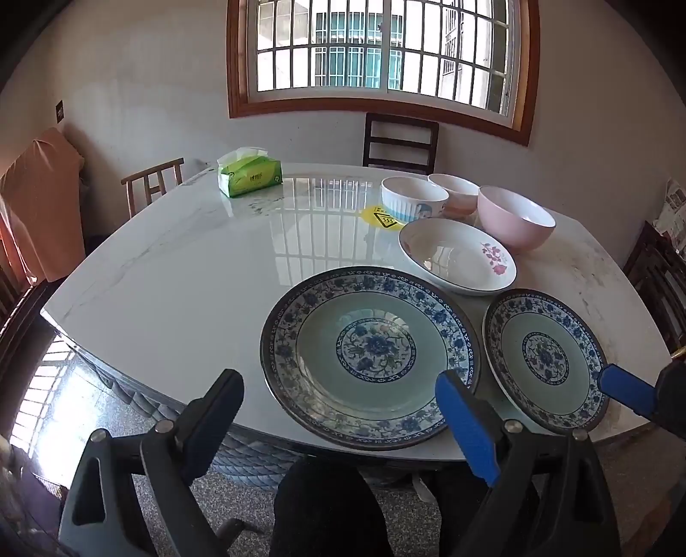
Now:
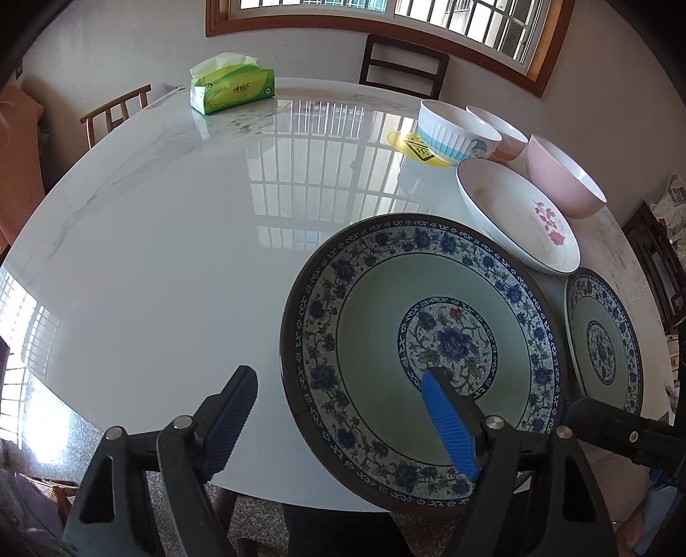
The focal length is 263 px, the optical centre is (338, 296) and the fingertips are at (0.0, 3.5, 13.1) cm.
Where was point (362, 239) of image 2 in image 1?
[325, 282]
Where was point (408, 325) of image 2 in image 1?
[347, 332]
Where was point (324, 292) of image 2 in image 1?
[295, 310]
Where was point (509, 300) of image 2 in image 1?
[435, 321]
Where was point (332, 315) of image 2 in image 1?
[298, 323]
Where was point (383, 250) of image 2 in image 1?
[339, 289]
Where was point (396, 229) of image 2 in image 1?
[350, 276]
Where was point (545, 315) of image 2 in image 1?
[465, 330]
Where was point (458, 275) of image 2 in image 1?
[394, 305]
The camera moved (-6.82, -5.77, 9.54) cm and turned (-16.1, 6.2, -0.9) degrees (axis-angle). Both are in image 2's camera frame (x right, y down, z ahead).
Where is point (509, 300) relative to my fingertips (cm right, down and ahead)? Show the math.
Match in image 1: (435, 321)
Lens distortion: too large to triangulate
Depth: about 17.3 cm
Right of the camera: about 13.3 cm
Down from the camera: about 0.3 cm
Offset = (right, down, depth) - fingertips = (13.3, 0.3, 17.3) - (0.0, 3.5, 13.1) = (13.3, -3.2, 4.2) cm
Would closing now pinch that exact spot? no
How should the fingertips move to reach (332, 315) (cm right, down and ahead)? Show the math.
Match in image 1: (298, 323)
Lens distortion: small
Without the rotation = (298, 323) rotated by (16.1, -6.2, 0.9) degrees = (268, 247)
Shift in y = 247 - 315 = -68 px
Pixels from centre = 247 - 296 = -49 px
Depth = (focal length * move down - pixels from centre * move ahead) / shift = (263 * (-5.77) - (-49) * 9.54) / (-68) = (-1517.51 - (-467.46)) / (-68) = -1050.05 / (-68) = 15.4 cm
Right of the camera = (x - centre x) * depth / focal length = (332 - 338) * 15.4 / 263 = -0.4 cm
Down from the camera = (y - centre y) * depth / focal length = (315 - 296) * 15.4 / 263 = 1.1 cm
Offset = (right, down, depth) - fingertips = (-0.4, 1.1, 15.4) - (0.0, 3.5, 13.1) = (-0.4, -2.4, 2.3) cm
Would closing now pinch that exact spot? no
